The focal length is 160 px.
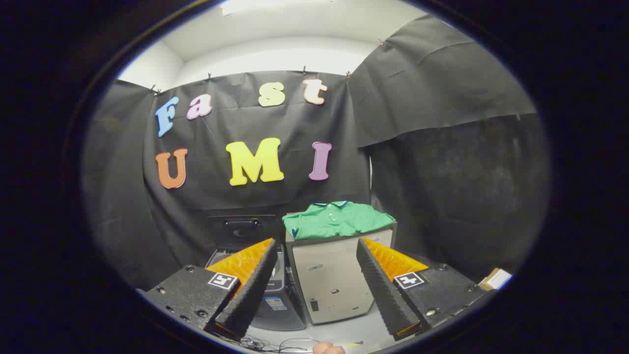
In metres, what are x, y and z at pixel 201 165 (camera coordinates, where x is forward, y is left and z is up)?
(0.857, 0.806, 0.103)

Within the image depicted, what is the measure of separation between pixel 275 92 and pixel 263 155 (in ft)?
1.942

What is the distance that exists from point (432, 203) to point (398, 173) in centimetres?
34.0

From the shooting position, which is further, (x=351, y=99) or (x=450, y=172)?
(x=351, y=99)

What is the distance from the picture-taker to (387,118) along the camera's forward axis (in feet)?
2.937

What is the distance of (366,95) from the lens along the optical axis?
103.8cm

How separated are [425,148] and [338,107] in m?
0.793

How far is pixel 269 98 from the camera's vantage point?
39.44 inches

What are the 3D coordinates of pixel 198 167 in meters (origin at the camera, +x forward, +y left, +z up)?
(0.849, 0.829, 0.088)

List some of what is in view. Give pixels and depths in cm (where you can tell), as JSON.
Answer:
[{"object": "pale cabinet", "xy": [334, 280], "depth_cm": 51.5}, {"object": "dark washing machine", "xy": [268, 295]}, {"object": "small cardboard box", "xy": [495, 279]}, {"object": "folded green shirt", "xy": [336, 220], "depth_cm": 54.9}]

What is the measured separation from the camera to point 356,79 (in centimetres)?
110.4

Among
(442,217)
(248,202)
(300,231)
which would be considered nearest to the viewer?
(300,231)

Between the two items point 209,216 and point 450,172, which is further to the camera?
point 209,216

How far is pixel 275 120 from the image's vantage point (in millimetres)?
1018

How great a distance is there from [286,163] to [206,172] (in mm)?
575

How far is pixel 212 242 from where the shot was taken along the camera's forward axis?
2.823ft

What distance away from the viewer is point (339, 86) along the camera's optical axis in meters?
1.191

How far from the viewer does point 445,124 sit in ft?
1.672
